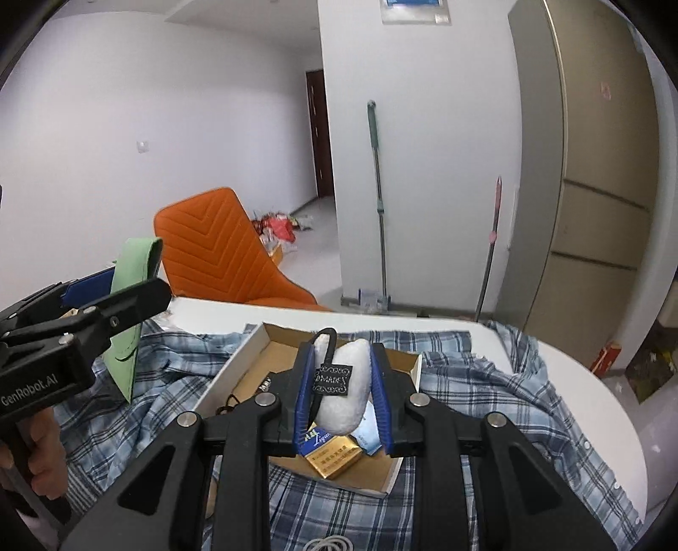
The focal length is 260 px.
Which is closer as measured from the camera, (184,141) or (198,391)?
(198,391)

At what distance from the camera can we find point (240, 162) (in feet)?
7.561

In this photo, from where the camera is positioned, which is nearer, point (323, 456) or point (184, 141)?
point (323, 456)

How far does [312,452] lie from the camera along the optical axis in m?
0.234

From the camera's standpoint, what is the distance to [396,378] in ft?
0.295

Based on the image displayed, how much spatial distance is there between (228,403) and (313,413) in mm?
275

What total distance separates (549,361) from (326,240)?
2530 mm

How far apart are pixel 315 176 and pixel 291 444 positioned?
14.165 ft

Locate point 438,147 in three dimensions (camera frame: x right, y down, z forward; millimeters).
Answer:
(472, -635, 1033)

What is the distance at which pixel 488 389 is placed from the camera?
262mm

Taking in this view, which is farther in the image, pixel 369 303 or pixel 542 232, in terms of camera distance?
pixel 369 303

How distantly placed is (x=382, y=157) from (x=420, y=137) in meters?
0.218

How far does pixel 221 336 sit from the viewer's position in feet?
1.356

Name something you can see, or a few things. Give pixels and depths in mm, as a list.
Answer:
- shallow cardboard box (237, 360): 335 mm
- gold pack (335, 458): 227 mm

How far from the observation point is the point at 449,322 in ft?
1.405

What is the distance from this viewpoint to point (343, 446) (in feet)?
0.783

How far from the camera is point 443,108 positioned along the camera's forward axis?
92.3 centimetres

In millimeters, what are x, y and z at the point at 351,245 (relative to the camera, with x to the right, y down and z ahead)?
(80, -214, 1459)
